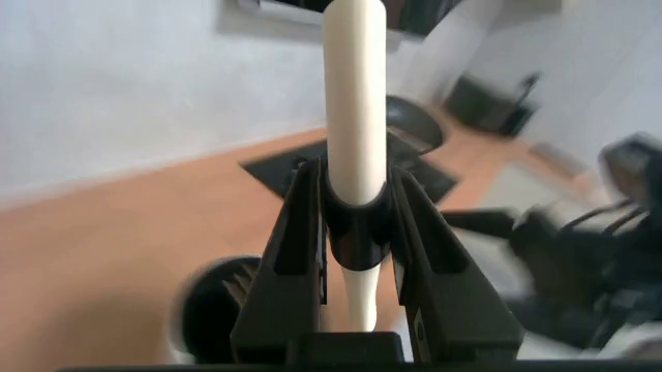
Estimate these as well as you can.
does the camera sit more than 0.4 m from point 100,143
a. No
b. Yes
b
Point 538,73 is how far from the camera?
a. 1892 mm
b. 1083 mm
a
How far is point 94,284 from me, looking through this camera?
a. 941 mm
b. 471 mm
b
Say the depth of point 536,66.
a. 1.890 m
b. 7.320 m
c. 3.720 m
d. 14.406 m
a
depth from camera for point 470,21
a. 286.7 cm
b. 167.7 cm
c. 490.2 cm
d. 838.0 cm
b
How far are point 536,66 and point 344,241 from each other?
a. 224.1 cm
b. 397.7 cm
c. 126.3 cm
a
